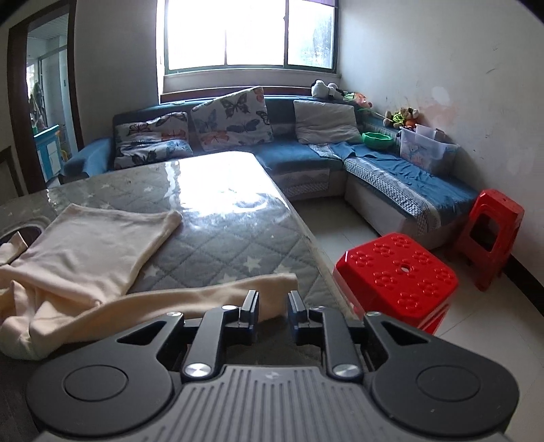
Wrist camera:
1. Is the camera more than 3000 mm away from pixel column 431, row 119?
No
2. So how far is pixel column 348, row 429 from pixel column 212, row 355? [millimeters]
The distance is about 41 mm.
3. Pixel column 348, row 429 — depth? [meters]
It's roughly 0.039 m from the lens.
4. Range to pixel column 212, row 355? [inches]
It's roughly 2.5 in from the lens.
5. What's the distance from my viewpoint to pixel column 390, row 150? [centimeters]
I'd estimate 177.8 cm.
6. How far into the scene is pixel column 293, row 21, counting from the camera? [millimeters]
The depth is 2123 mm.
